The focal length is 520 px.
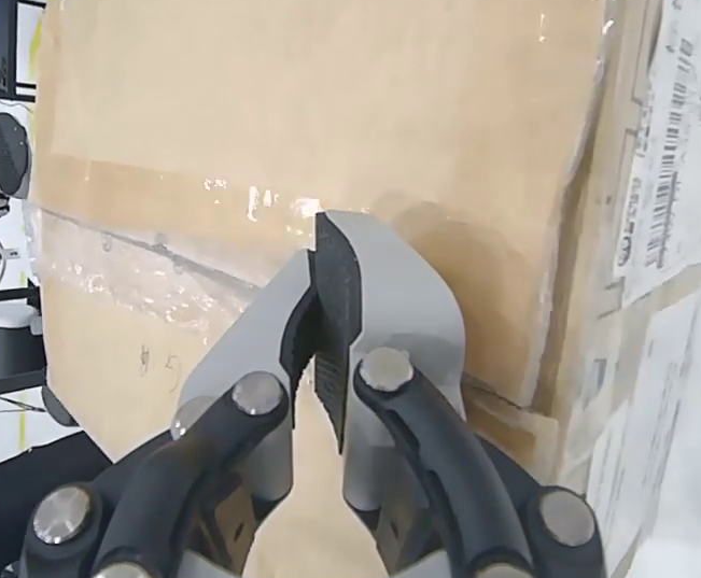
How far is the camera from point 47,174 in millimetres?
283

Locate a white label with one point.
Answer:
(673, 108)

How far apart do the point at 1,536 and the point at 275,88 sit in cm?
85.1

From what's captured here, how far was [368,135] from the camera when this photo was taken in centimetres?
12.3

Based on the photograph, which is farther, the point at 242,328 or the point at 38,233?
the point at 38,233

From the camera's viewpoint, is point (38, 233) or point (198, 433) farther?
point (38, 233)

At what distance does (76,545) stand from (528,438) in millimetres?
79

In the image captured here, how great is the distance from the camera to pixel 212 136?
166mm

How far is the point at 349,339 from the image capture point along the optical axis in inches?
3.68

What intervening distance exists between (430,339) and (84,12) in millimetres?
258

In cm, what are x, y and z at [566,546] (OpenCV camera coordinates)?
(2.6, 3.1, 6.8)

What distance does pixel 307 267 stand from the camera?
11.2 cm

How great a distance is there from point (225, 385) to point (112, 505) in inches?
0.90

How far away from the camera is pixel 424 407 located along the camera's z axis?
0.078 meters

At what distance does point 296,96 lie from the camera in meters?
0.137

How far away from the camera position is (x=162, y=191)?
191 millimetres

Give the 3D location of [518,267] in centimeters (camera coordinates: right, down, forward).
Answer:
(3.1, -0.4, 10.1)
